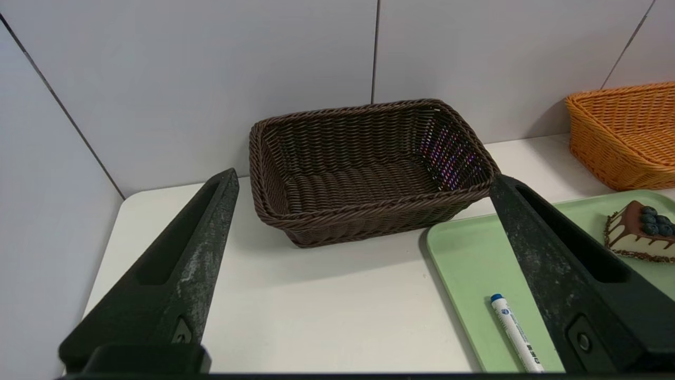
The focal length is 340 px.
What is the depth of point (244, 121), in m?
0.49
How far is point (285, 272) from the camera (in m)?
0.43
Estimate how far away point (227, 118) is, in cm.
48.0
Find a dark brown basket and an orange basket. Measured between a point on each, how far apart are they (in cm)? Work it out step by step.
Dark brown basket: at (369, 170), depth ≈ 54.9 cm
Orange basket: at (622, 141), depth ≈ 47.1 cm
Gap in the image plane ≈ 35.0 cm
Depth gap = 54.9 - 47.1 = 7.8 cm
Total distance = √(gap in the image plane² + depth gap²) = √(35.0² + 7.8²) = 35.9 cm
